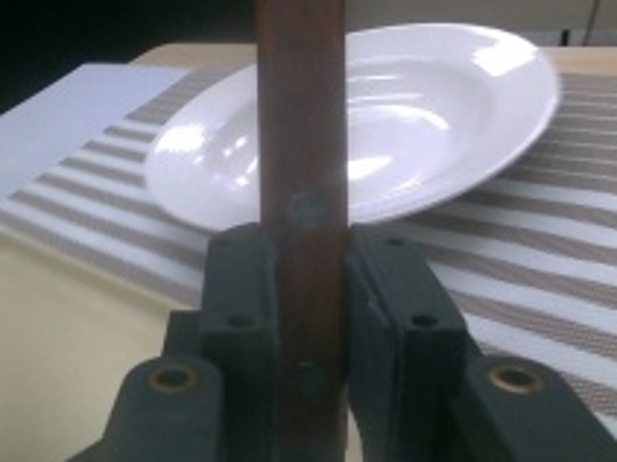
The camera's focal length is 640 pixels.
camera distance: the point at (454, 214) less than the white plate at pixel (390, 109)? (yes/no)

yes

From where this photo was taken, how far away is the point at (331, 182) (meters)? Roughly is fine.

approximately 0.09 meters

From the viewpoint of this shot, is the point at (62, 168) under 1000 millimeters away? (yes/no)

yes

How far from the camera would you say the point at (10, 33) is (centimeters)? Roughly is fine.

approximately 87 centimeters

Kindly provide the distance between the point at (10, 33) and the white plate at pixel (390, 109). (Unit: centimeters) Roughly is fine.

approximately 71 centimeters

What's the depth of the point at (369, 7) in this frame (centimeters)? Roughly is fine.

approximately 155 centimeters

